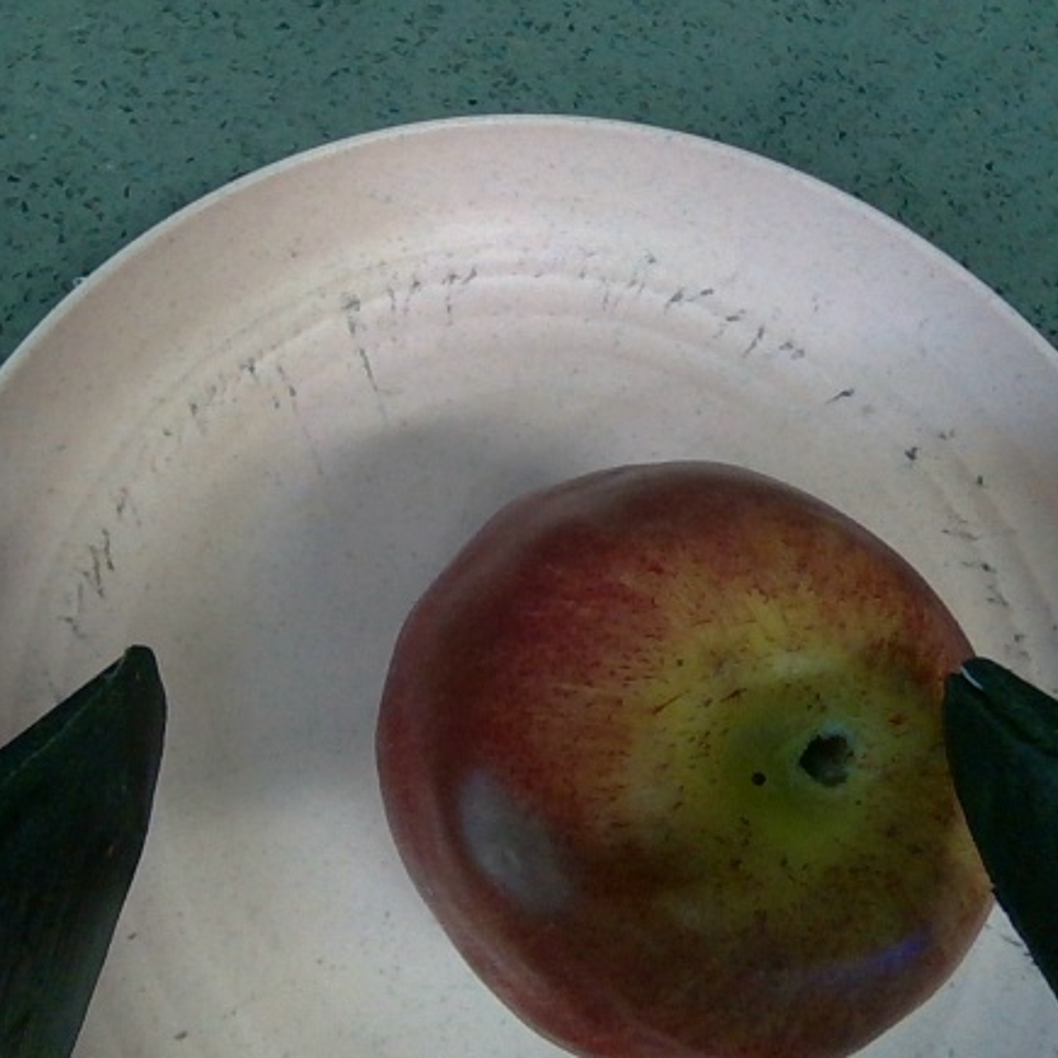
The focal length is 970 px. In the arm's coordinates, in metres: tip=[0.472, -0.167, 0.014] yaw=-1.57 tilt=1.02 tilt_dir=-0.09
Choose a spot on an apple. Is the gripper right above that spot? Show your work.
Apple: pixel (677, 820)
Where the gripper would land: (538, 694)
Error right in the picture: about 0.014 m
Error up in the picture: about -0.012 m
Picture right, in the arm's axes = (cos(yaw), sin(yaw)) = (cos(-1.57), sin(-1.57)) = (0.001, -1.000)
Picture up, in the arm's axes = (-sin(yaw), cos(yaw)) = (1.000, 0.001)
Move = error right * picture right + error up * picture up = 0.014 * (0.001, -1.000) + (-0.012) * (1.000, 0.001) = (-0.012, -0.014) m
Goal = tip + move = (0.472, -0.167) + (-0.012, -0.014) = (0.460, -0.181) m
Length of the move = sqrt((-0.012)^2 + (-0.014)^2) = 0.018 m
Lined up (within 0.02 m)? 0.018 < 0.02, so yes
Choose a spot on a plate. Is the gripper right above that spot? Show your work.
Plate: pixel (222, 468)
Where the gripper would land: (538, 694)
Error right in the picture: about -0.042 m
Error up in the picture: about 0.057 m
Picture right, in the arm's axes = (cos(yaw), sin(yaw)) = (cos(-1.57), sin(-1.57)) = (0.001, -1.000)
Picture up, in the arm's axes = (-sin(yaw), cos(yaw)) = (1.000, 0.001)
Move = error right * picture right + error up * picture up = -0.042 * (0.001, -1.000) + 0.057 * (1.000, 0.001) = (0.057, 0.042) m
Goal = tip + move = (0.472, -0.167) + (0.057, 0.042) = (0.529, -0.125) m
Length of the move = sqrt(0.057^2 + 0.042^2) = 0.071 m
Lined up (within 0.02 m)? 0.071 >= 0.02, so no
